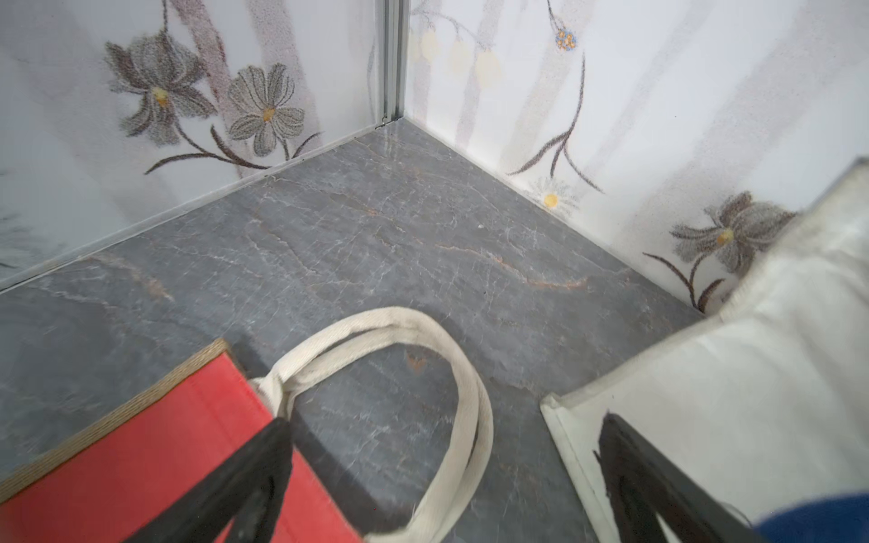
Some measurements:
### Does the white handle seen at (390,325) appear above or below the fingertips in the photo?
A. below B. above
B

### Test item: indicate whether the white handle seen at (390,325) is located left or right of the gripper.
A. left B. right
A

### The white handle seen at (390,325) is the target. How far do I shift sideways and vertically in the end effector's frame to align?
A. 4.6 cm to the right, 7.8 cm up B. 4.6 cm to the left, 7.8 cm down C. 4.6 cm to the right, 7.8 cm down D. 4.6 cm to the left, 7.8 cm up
B

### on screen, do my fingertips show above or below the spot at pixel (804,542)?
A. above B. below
A

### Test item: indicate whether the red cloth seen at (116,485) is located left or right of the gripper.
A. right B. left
B

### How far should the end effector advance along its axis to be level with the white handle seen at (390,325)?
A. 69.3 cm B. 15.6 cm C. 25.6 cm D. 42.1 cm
B

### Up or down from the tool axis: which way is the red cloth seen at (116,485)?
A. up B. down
B

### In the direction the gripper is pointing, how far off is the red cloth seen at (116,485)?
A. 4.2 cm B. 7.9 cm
A

